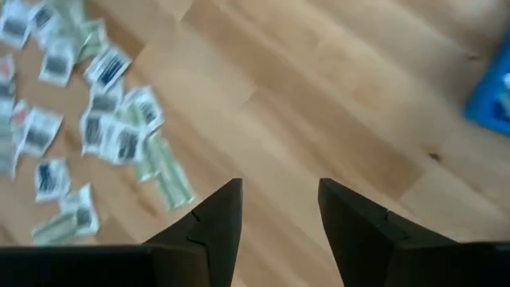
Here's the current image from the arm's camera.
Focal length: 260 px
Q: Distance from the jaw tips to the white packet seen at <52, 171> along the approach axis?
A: 0.189 meters.
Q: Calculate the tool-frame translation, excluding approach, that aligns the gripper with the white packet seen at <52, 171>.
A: Left: 0.270 meters / down: 0.088 meters.
